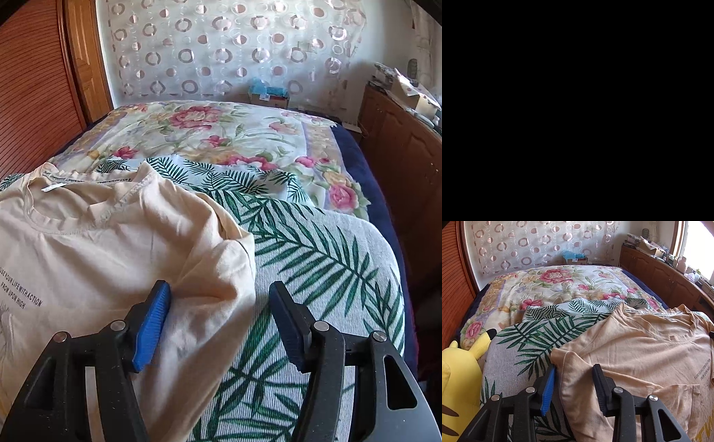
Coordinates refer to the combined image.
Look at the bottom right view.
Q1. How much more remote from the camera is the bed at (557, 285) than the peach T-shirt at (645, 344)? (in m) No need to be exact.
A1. 0.60

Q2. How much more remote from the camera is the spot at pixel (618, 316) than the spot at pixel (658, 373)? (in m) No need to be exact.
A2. 0.05

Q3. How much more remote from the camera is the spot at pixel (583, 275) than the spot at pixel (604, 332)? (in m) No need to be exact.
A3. 0.74

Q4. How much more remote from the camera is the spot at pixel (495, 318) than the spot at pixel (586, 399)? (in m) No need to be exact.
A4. 0.38

